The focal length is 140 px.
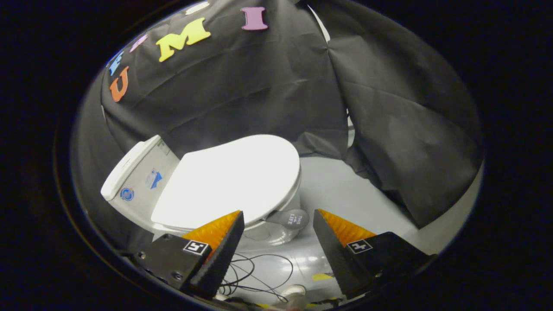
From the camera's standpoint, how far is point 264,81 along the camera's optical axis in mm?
761

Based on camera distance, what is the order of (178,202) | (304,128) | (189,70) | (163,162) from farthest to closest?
(304,128)
(189,70)
(163,162)
(178,202)

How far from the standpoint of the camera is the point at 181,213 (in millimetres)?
243

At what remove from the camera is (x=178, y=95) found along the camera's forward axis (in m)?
0.652

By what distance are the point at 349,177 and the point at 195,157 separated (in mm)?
794

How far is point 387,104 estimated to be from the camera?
39.7 centimetres

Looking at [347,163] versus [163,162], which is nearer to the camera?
[163,162]

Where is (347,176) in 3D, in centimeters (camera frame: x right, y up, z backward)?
(39.6, -12.9, -75.5)

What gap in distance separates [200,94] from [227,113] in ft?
0.853

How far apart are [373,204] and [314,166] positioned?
47.6 cm

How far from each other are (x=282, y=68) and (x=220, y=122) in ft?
1.949

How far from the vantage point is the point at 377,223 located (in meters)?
0.446

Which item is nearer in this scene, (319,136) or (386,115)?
(386,115)

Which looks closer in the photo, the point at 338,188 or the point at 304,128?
the point at 338,188

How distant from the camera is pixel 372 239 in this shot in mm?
66

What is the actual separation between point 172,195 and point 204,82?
0.788m

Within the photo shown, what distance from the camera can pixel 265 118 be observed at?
0.933 m

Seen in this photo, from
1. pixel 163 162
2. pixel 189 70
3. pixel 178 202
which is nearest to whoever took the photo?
pixel 178 202

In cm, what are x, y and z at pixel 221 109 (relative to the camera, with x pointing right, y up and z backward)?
(-39.3, 37.0, -82.5)

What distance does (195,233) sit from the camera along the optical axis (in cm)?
8.7

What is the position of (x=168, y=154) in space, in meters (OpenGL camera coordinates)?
(-0.463, 0.015, -0.435)

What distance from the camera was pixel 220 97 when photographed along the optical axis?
767 millimetres

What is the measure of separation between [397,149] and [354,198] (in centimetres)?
35.2
